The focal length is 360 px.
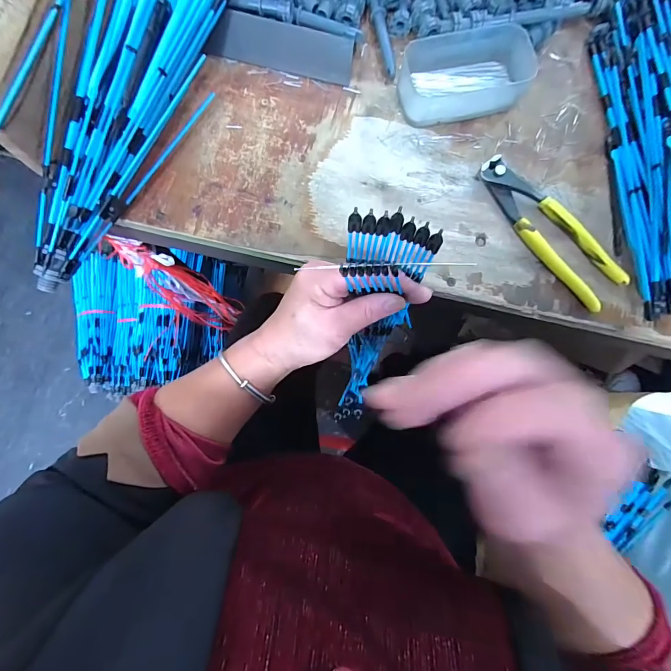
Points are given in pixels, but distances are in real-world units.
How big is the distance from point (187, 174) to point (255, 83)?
0.388 ft

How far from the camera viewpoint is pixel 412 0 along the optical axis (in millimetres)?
365

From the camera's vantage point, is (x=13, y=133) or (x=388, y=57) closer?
(x=13, y=133)

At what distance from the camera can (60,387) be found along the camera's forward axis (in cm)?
113.2

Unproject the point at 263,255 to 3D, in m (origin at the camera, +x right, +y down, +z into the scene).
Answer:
(-0.067, -0.075, 0.335)

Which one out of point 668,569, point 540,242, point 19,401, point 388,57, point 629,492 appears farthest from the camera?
point 19,401

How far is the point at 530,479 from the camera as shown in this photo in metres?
0.133

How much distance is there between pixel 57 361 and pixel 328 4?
4.048 ft

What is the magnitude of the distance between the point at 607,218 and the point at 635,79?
5.30 inches

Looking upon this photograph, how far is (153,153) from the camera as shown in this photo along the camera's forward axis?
13.21 inches

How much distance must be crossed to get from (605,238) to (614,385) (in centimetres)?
73.4

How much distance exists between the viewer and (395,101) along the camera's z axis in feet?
1.177

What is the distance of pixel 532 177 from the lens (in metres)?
0.352

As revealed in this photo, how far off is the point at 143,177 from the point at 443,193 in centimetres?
28.0

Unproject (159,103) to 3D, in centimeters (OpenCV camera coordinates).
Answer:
(-15.8, -20.9, 32.4)

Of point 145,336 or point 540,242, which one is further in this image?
point 145,336

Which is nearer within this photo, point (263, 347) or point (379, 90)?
point (263, 347)

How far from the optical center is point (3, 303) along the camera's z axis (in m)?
1.131

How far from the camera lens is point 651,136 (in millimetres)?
333

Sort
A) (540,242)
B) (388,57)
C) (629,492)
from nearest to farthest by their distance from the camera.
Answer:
(540,242), (388,57), (629,492)

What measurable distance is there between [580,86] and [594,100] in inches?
0.83

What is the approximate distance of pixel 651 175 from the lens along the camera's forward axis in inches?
13.04

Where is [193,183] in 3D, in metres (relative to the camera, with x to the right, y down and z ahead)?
(-0.133, -0.143, 0.337)
